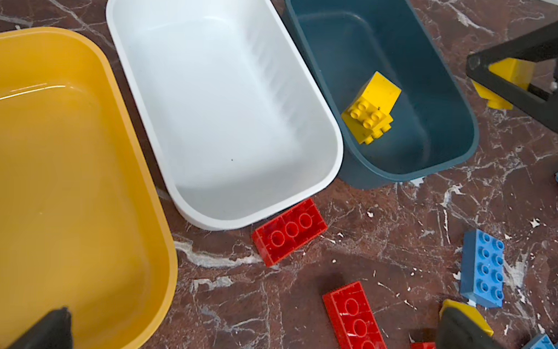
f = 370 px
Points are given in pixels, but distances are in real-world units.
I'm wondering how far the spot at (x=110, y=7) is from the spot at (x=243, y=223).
8.4 inches
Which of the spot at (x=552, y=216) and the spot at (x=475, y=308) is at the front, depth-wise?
the spot at (x=475, y=308)
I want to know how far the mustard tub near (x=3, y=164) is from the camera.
11.7 inches
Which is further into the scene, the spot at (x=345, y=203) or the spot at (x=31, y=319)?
the spot at (x=345, y=203)
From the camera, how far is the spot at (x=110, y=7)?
12.0 inches
